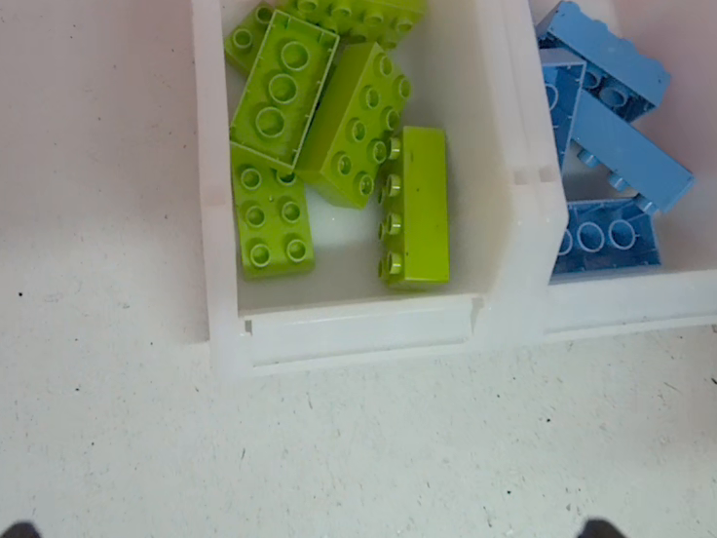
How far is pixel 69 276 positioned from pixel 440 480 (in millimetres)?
182

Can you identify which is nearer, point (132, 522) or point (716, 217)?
point (132, 522)

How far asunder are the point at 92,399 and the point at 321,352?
0.326 feet

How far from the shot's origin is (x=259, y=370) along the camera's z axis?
0.847ft

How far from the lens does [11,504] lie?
260 mm

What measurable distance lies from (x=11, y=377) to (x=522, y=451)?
224 mm

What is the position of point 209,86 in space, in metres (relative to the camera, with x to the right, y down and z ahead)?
(-0.053, -0.061, 0.224)

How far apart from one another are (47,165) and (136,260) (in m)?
0.057

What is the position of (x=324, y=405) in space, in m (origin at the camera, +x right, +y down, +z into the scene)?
(-0.016, 0.055, 0.295)

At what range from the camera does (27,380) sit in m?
0.267

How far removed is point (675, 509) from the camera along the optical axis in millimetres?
326

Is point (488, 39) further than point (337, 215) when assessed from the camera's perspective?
No

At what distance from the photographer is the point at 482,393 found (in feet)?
1.025

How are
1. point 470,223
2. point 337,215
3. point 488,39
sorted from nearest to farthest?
point 488,39 → point 470,223 → point 337,215

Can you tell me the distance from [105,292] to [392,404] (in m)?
0.134

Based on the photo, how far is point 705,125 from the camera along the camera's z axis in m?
0.311

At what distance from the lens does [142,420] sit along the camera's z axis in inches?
10.87

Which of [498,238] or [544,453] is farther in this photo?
[544,453]

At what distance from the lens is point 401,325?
0.869 feet

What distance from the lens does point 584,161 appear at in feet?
1.028

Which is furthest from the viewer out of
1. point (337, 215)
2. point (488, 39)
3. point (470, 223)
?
point (337, 215)

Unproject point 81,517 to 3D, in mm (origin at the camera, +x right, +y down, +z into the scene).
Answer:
(-112, 91, 266)

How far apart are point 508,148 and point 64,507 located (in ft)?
0.715
